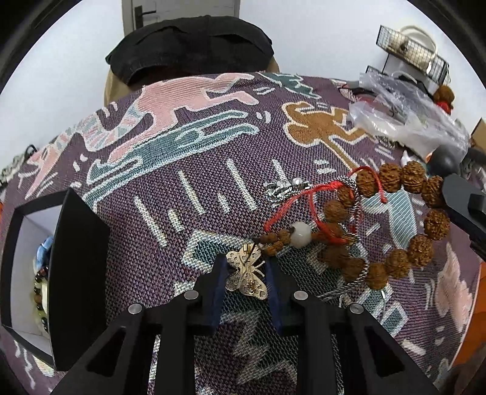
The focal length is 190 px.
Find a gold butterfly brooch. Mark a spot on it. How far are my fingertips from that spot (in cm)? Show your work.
Where the fingertips would meet: pixel (244, 259), depth ≈ 13.1 cm
Gold butterfly brooch: pixel (246, 274), depth ≈ 11.3 cm
Forward = object depth - fingertip depth = 11.3 - 13.1 = -1.8 cm
Right of the fingertips ≈ 0.2 cm
Down from the fingertips ≈ 0.5 cm
Straight-line distance = √(forward² + right² + down²) = √((-1.8)² + 0.2² + 0.5²) = 1.9 cm
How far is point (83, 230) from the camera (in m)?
0.093
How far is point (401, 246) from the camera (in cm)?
14.0
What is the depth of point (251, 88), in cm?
28.3
